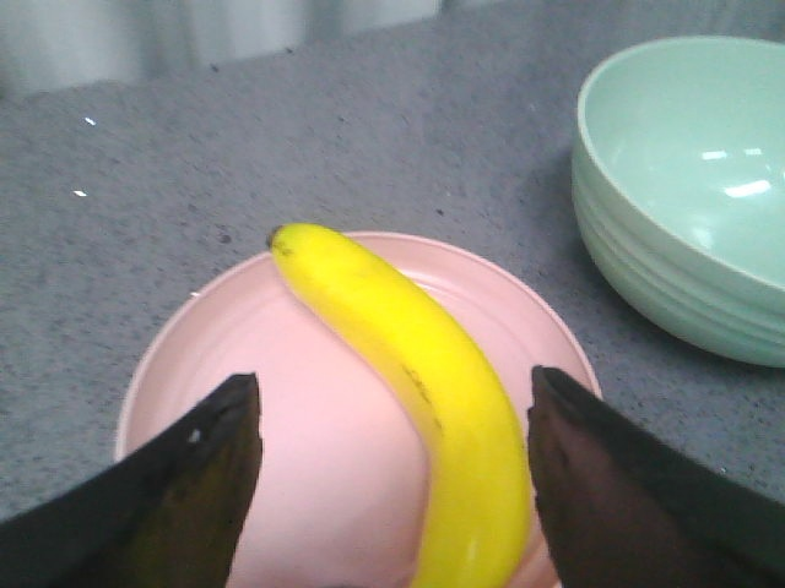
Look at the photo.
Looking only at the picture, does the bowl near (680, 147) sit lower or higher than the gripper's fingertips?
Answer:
higher
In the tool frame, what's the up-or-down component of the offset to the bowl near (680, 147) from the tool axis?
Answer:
1.3 centimeters up
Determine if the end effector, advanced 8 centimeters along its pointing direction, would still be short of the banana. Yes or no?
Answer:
yes
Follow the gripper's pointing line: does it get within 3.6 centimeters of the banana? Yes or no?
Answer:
no
